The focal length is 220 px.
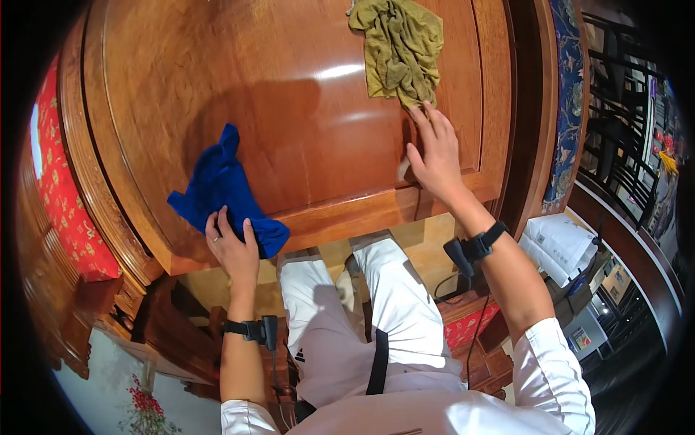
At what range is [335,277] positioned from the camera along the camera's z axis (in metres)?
1.284

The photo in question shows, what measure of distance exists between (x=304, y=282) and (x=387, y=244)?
26.8 cm

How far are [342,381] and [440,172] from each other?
462 millimetres

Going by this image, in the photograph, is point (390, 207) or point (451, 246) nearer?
point (451, 246)

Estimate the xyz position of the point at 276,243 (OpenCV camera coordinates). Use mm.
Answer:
(-169, 60, 458)

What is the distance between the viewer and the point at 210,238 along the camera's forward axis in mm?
355

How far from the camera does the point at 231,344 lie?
287mm

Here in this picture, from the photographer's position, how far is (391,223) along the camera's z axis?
0.500 metres

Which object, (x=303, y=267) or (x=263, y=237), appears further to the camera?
(x=303, y=267)

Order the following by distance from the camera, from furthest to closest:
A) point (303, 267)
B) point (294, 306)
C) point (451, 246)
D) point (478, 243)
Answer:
point (303, 267) → point (294, 306) → point (451, 246) → point (478, 243)

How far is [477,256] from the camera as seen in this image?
0.294 meters

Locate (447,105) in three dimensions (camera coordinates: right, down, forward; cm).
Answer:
(17.8, -21.2, 36.4)

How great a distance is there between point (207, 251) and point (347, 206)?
35.8 cm

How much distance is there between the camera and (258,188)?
391mm

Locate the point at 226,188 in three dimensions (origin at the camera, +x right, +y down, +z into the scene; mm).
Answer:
(-237, -50, 362)

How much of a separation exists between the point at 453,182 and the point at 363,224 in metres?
0.226

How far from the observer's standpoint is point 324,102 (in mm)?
331

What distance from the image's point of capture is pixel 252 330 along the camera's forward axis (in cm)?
32.1

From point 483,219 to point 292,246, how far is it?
0.402 m

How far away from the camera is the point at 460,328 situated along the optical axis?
1260mm

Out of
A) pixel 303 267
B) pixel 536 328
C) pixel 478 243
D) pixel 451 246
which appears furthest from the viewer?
pixel 303 267

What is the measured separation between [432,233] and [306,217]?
1.016 m
